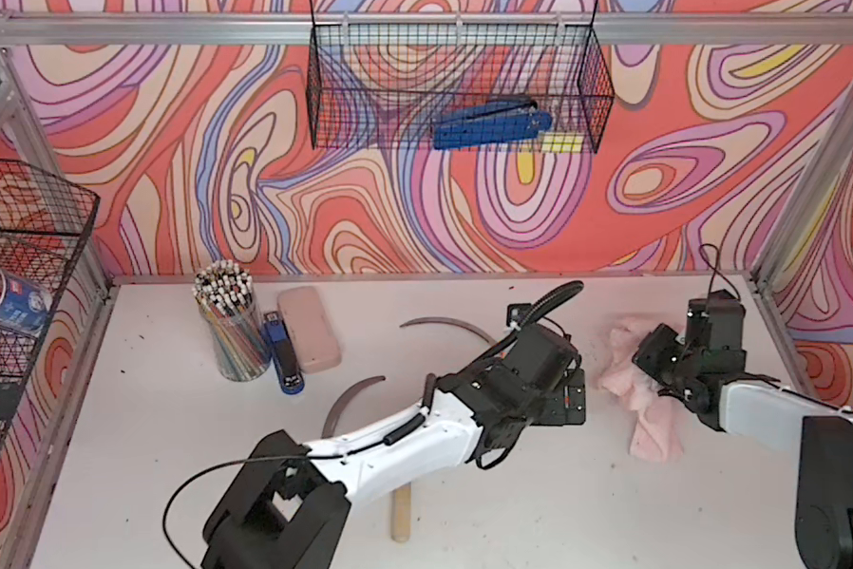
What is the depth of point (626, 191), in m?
1.142
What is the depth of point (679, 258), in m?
1.256
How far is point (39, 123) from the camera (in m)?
1.016
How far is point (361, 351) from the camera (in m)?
1.106
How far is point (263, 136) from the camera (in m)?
1.058
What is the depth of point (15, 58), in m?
0.946
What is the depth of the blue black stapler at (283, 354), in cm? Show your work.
True span ≈ 14.7 cm
Edge pixels: (271, 311), (295, 396)
Apparent span = √((295 - 271)² + (396 - 311)²) = 88 px
Focal length ≈ 700 px
Depth = focal length × true span / apparent span = 700 × 14.7 / 88 = 116.9 cm
